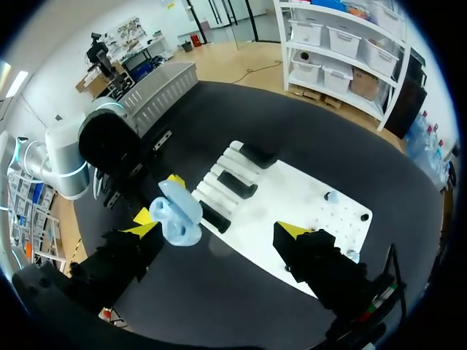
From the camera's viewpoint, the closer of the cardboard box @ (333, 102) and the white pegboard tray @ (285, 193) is the white pegboard tray.
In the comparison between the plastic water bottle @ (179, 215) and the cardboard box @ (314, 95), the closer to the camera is the plastic water bottle.
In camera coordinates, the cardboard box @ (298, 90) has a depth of 134.3 centimetres.
